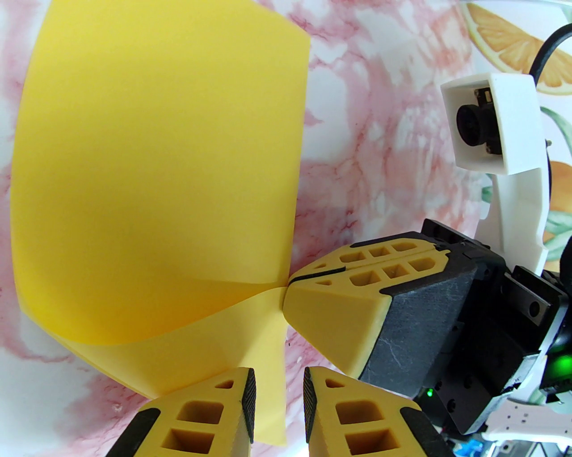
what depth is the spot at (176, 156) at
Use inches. about 3.2 inches
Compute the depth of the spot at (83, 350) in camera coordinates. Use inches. about 2.6 inches
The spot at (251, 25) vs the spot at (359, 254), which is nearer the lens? the spot at (251, 25)
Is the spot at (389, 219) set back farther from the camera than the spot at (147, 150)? yep
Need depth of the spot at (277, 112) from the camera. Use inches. about 4.1 inches
